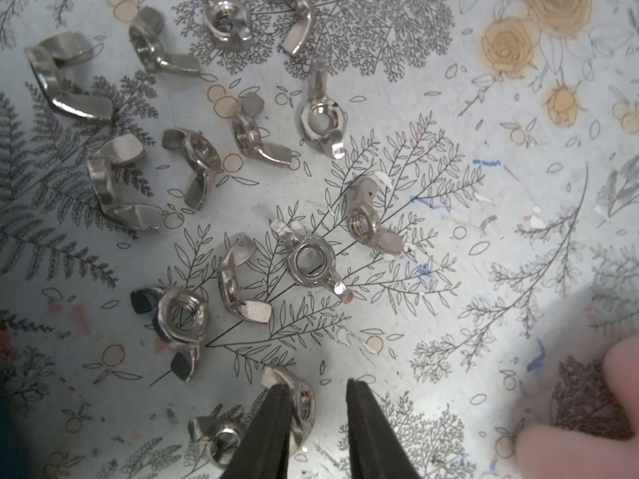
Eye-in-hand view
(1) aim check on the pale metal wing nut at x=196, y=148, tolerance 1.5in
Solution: nope
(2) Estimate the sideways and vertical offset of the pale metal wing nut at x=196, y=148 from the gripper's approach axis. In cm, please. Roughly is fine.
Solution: Move the gripper 5cm left and 7cm up.
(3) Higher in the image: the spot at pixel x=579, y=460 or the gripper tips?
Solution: The gripper tips are higher in the image.
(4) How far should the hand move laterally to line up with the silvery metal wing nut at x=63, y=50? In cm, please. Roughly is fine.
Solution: Approximately 10cm left.
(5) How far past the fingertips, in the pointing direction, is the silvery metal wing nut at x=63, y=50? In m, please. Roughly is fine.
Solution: Roughly 0.07m.
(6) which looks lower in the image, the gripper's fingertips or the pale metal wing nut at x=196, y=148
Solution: The gripper's fingertips are lower in the image.
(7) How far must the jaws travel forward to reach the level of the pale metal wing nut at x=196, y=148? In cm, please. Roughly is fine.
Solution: Approximately 5cm.
